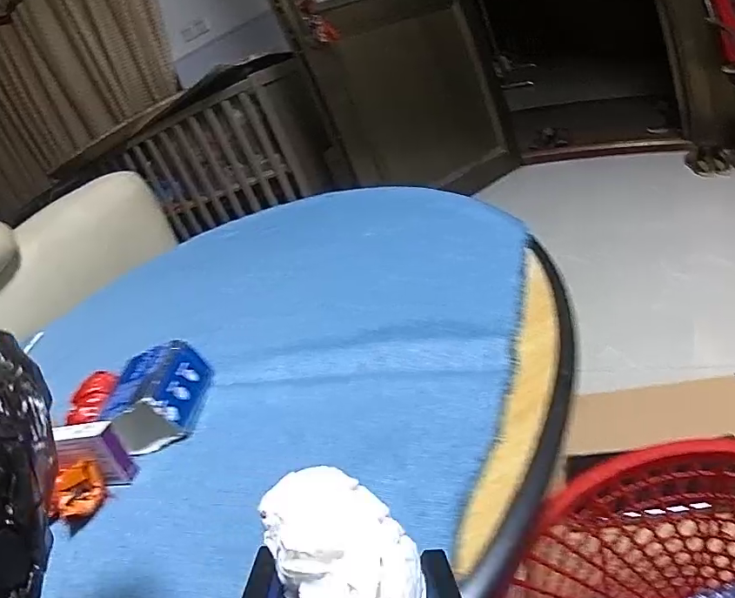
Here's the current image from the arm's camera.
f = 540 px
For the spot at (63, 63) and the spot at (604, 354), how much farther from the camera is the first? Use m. 1.551
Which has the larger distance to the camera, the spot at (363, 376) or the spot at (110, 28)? spot at (110, 28)
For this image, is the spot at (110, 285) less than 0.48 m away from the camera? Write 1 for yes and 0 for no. 0
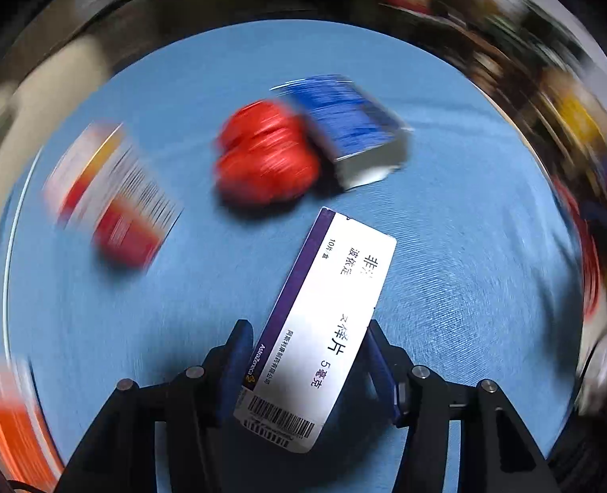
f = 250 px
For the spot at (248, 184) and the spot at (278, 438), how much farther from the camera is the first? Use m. 0.038
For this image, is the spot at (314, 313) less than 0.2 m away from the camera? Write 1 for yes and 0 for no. 1
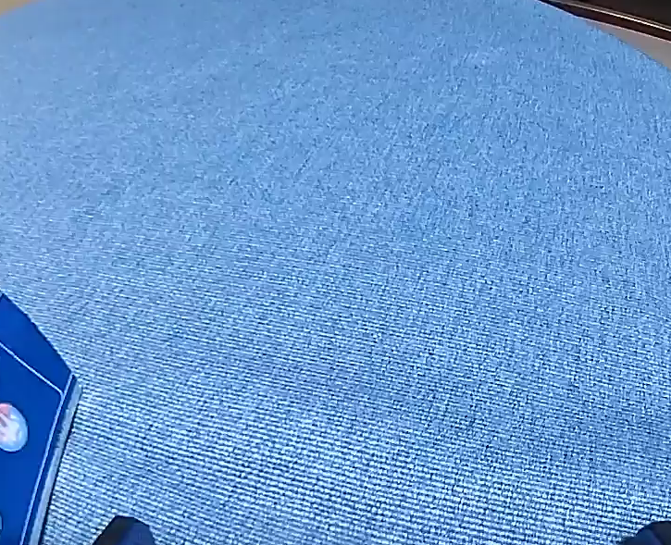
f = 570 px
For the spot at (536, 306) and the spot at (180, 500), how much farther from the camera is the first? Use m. 0.032
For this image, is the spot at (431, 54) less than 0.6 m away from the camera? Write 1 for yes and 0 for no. 1
